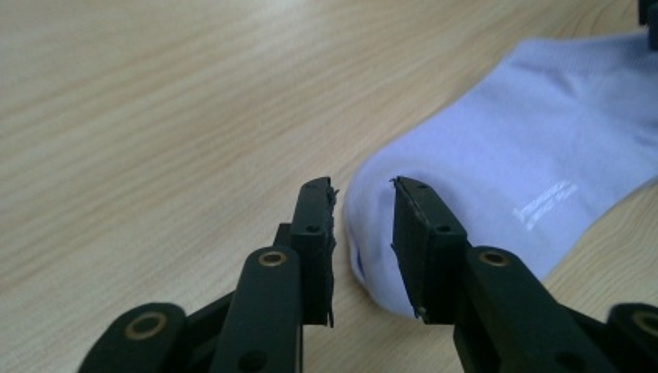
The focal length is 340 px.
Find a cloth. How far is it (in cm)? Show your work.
Location: (533, 154)
Endpoints: (459, 100), (570, 247)
Span in pixels = √((570 - 459)² + (247 - 100)²) = 184 px
True span ≈ 8.7 cm
Distance = focal length × true span / span in pixels = 340 × 8.7 / 184 = 16.1 cm
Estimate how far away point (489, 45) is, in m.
0.198
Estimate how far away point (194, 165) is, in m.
0.148
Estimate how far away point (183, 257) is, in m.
0.131
